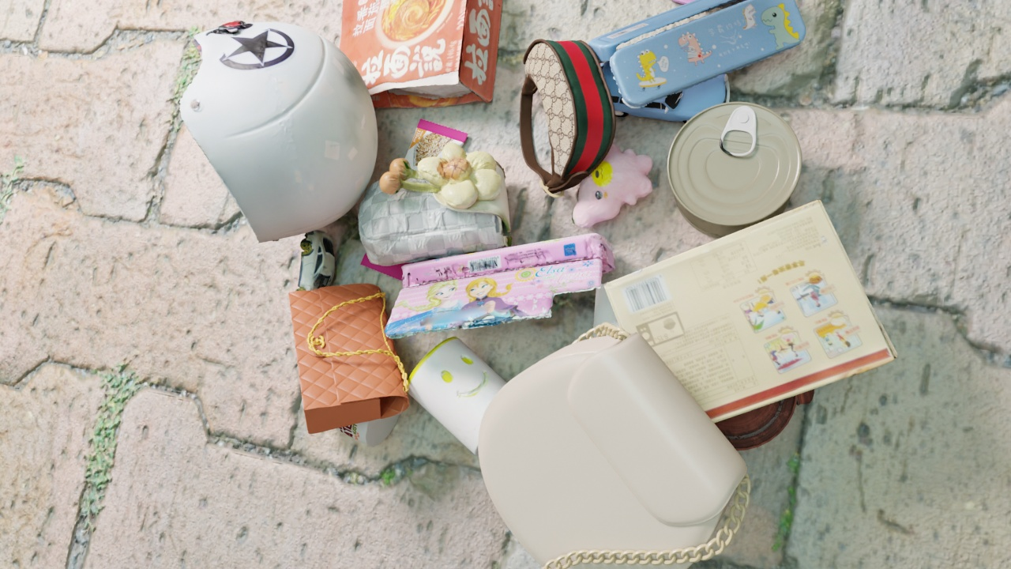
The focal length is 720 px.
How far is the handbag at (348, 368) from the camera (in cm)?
80.3
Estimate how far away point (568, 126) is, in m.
0.766
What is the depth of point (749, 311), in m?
0.636
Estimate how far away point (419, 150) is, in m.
0.877
